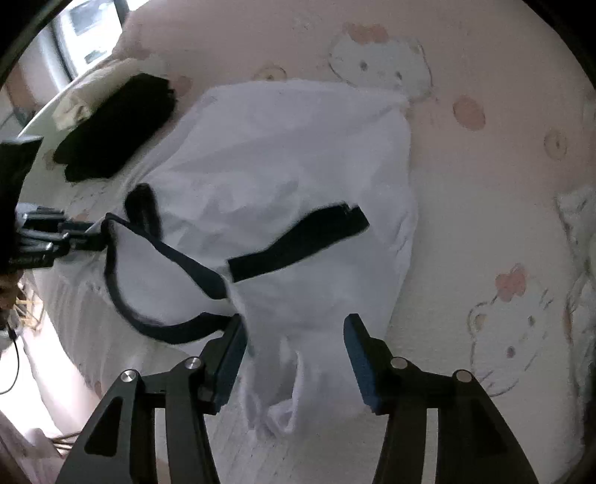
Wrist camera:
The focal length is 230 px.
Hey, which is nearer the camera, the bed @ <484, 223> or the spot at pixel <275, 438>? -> the spot at pixel <275, 438>
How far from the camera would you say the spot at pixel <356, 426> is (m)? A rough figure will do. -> 0.11 metres
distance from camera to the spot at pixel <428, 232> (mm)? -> 165 millimetres
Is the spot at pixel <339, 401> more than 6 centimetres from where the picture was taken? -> yes
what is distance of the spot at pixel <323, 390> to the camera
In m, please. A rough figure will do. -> 0.13 metres
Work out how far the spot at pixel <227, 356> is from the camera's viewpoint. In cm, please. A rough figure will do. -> 8 centimetres
